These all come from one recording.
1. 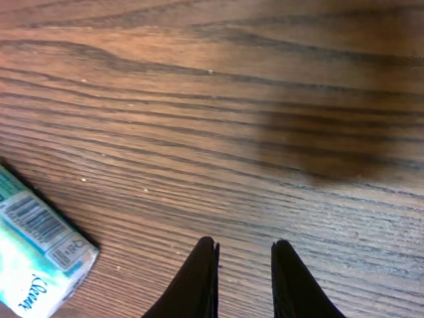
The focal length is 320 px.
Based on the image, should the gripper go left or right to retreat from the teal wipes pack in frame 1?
right
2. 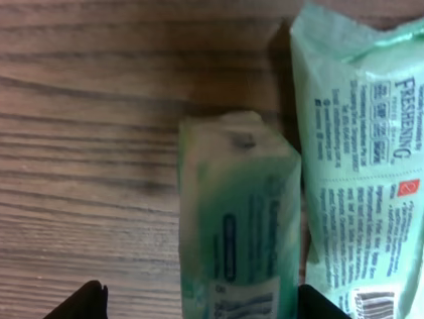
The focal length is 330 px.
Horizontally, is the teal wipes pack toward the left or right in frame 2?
right
